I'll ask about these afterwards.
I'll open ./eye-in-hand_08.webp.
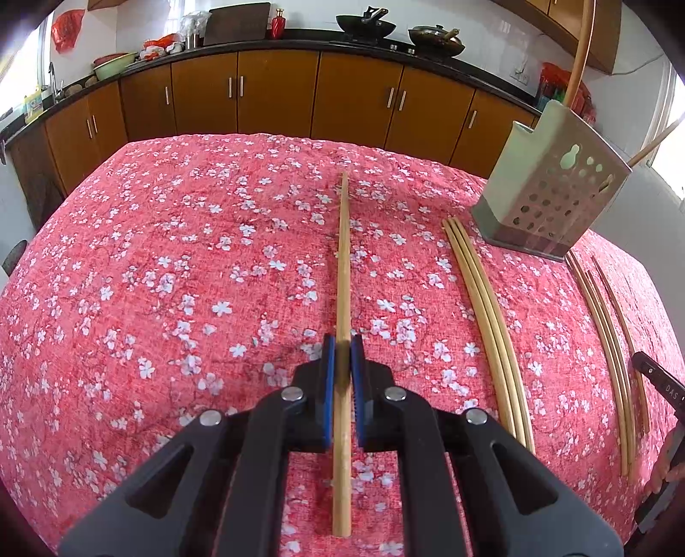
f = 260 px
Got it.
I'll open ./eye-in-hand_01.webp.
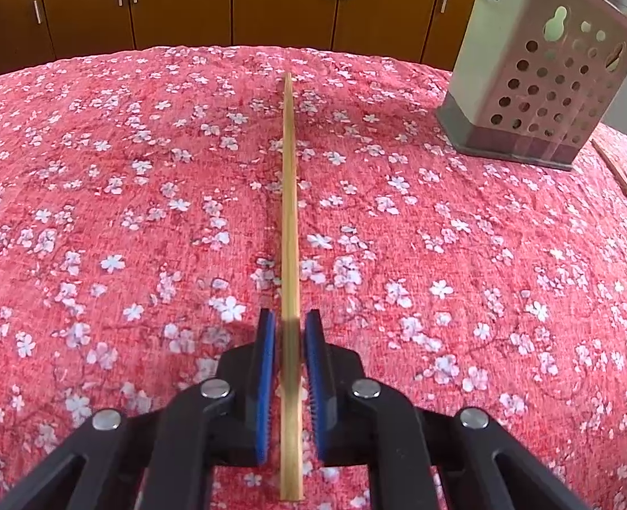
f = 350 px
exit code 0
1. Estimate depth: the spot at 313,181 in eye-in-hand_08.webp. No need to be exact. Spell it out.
twenty-three centimetres
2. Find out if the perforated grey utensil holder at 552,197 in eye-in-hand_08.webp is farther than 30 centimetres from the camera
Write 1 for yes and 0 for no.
0
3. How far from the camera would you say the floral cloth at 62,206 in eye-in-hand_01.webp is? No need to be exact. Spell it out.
fifteen centimetres
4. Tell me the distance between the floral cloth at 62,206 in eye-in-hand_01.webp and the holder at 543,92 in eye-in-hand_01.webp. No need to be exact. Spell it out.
thirty centimetres
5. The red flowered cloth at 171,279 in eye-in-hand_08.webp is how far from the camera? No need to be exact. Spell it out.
fourteen centimetres
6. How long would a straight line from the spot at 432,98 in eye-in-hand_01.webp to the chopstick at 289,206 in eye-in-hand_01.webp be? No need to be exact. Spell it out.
eighteen centimetres
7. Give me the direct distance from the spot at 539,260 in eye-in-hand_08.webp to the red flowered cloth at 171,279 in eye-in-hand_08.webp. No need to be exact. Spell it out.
thirty-two centimetres
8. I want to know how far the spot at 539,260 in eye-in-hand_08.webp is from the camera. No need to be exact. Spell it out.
twenty-two centimetres
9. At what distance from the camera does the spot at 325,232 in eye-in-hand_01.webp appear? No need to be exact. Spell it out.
sixteen centimetres
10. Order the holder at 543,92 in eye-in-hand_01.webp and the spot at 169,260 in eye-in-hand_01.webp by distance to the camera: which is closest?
the spot at 169,260 in eye-in-hand_01.webp
